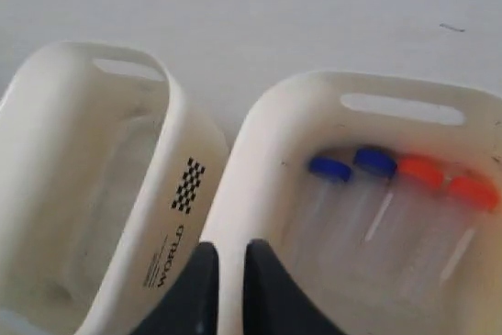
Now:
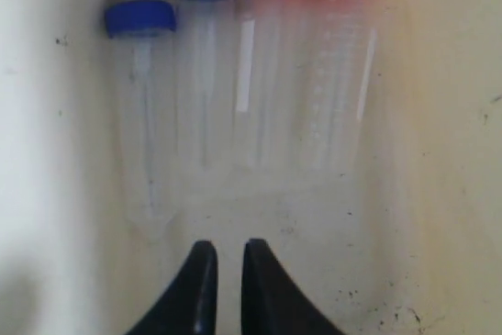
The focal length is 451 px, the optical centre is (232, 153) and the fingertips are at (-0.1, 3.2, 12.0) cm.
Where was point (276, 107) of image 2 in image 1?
[389, 247]
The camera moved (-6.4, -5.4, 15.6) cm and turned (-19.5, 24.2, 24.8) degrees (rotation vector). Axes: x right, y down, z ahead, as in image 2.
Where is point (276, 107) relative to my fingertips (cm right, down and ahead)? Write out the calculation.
In image 1: (389, 247)
Lens distortion: small
With the camera's turn undone = (389, 247) rotated by (19.5, -24.2, -24.8) degrees = (187, 63)
Shift in x = 187 - 276 = -89 px
Pixels from centre = 187 - 232 = -45 px
Depth = (focal length * move right - pixels from centre * move ahead) / shift = (451 * (-6.4) - (-45) * 15.6) / (-89) = (-2886.4 - (-702)) / (-89) = -2184.4 / (-89) = 24.5 cm
Right of the camera = (x - centre x) * depth / focal length = (276 - 232) * 24.5 / 451 = 2.4 cm
Down from the camera = (y - centre y) * depth / focal length = (107 - 153) * 24.5 / 451 = -2.5 cm
Offset = (right, down, depth) - fingertips = (2.4, -2.5, 24.5) - (-0.1, 3.2, 12.0) = (2.5, -5.7, 12.5) cm
Is that point where the fingertips would close? no
